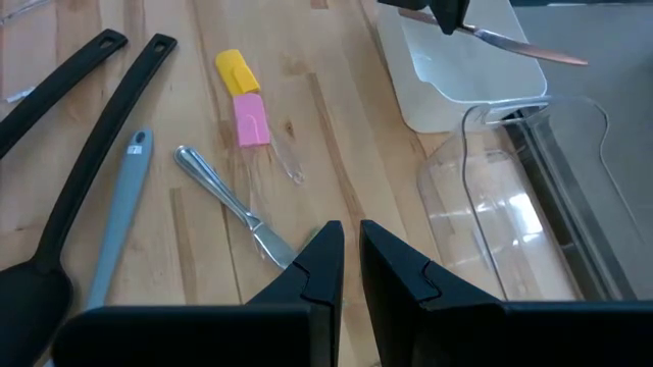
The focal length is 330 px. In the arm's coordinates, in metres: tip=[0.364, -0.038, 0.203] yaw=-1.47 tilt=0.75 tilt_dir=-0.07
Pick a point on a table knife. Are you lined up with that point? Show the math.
Table knife: pixel (230, 204)
Spot straight below the gripper: (298, 286)
Error right in the picture ≈ -0.068 m
Error up in the picture ≈ 0.072 m
Picture right, in the arm's axes = (cos(yaw), sin(yaw)) = (cos(-1.47), sin(-1.47)) = (0.101, -0.995)
Picture up, in the arm's axes = (-sin(yaw), cos(yaw)) = (0.995, 0.101)
Move = error right * picture right + error up * picture up = -0.068 * (0.101, -0.995) + 0.072 * (0.995, 0.101) = (0.065, 0.075) m
New position = tip + move = (0.364, -0.038) + (0.065, 0.075) = (0.429, 0.037) m
Distance to move = sqrt(0.065^2 + 0.075^2) = 0.099 m
Lined up (within 0.02 m)? 0.099 >= 0.02, so no
